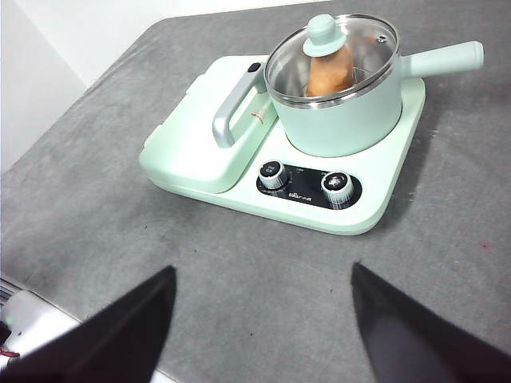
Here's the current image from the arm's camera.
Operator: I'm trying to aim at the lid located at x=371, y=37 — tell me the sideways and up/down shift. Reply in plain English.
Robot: Aiming the tool tip at the lid located at x=371, y=37 without moving forward requires 125 mm right and 85 mm up.
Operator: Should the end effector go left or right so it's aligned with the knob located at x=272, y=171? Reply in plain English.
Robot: To line up with the knob located at x=272, y=171, the gripper must shift right.
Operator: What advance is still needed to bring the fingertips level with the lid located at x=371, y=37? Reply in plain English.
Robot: For the fingertips to be even with the lid located at x=371, y=37, the arm must advance 343 mm.
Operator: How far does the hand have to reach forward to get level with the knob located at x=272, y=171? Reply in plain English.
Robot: The forward offset of the knob located at x=272, y=171 from the gripper's fingertips along the gripper's pointing direction is 311 mm.
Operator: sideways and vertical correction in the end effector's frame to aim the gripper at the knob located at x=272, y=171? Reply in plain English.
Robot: To line the gripper up with the knob located at x=272, y=171 in its own frame, it should move 13 mm right and 65 mm down.
